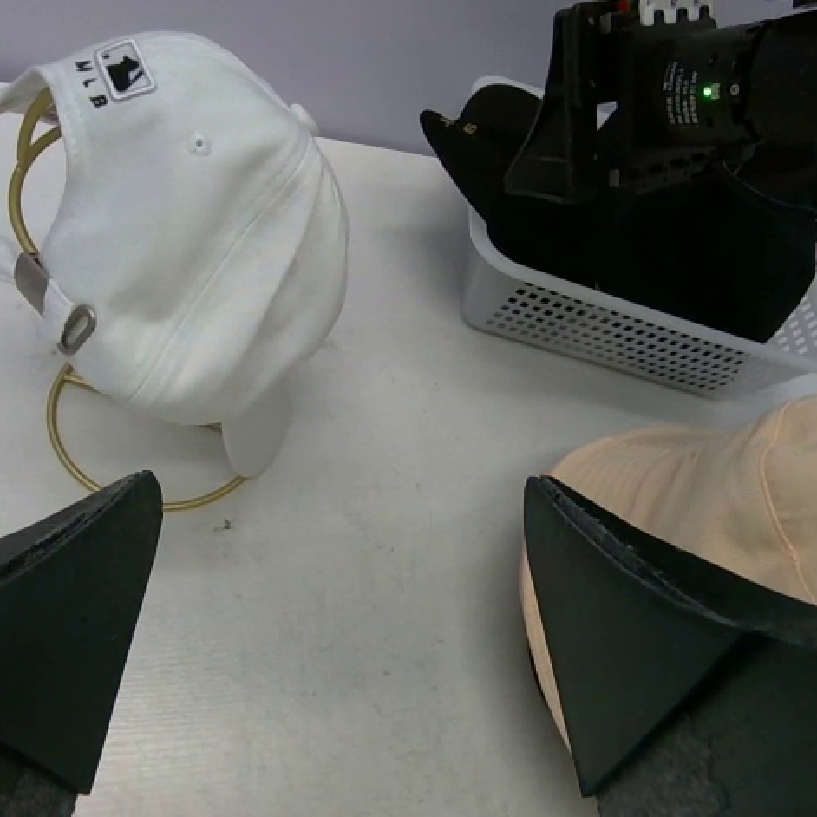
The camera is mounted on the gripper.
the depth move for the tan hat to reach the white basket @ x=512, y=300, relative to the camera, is farther
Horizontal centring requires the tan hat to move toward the left.
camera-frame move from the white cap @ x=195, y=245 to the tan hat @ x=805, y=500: 9.6 inches right, 3.9 inches down and 0.3 inches forward
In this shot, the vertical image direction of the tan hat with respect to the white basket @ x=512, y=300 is down.
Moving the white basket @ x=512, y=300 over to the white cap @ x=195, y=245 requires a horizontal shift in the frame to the left.
